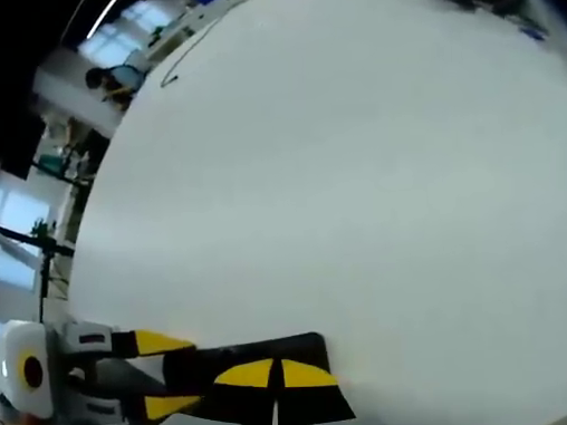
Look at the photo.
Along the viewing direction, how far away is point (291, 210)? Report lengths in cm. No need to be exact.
17 cm
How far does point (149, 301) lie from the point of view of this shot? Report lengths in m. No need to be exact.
0.22 m
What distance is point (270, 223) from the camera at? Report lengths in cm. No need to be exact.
17 cm
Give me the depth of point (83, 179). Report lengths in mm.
1566 mm
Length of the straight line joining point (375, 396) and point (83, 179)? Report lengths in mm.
2416 mm
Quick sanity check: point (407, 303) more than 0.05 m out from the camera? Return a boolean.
True
